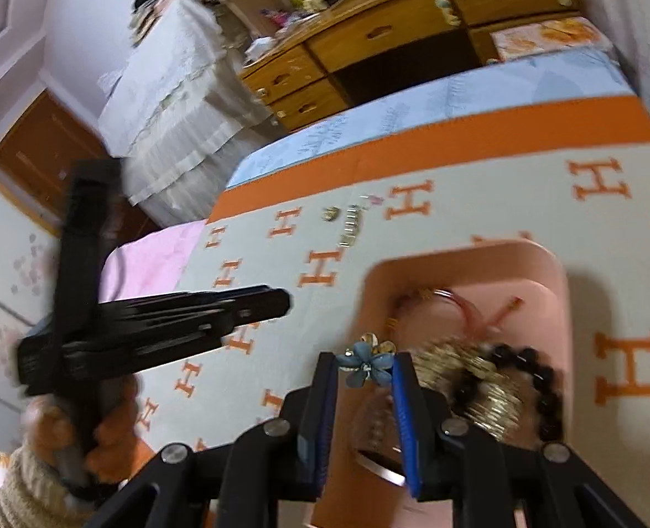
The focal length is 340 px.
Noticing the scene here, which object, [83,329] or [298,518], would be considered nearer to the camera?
[83,329]

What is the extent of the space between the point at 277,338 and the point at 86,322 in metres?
0.20

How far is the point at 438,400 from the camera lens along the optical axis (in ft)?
0.29

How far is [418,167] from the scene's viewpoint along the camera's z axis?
32.4cm

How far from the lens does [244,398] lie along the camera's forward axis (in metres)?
0.30

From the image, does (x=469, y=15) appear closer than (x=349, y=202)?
No

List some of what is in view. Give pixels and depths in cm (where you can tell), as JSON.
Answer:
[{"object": "gold chain bracelet", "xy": [479, 380]}, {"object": "black bead bracelet", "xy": [534, 364]}, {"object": "blue flower ornament", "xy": [367, 364], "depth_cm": 12.0}, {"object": "red cord", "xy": [450, 299]}, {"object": "pink tray", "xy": [555, 280]}]

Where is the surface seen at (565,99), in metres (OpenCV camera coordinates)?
(0.237, -0.172, 0.249)

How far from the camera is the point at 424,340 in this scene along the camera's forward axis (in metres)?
0.22

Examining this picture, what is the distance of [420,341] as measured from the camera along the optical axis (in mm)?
220

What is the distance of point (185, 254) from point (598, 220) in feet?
3.19

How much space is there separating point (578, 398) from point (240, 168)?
663 millimetres

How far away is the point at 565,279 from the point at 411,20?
94.0 centimetres

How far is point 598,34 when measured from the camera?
0.39 metres

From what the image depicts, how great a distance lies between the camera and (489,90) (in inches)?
12.86

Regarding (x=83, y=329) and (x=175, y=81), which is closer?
(x=83, y=329)

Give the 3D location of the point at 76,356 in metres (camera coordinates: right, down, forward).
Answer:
(-0.110, 0.038, 0.114)

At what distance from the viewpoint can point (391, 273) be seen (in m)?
0.23
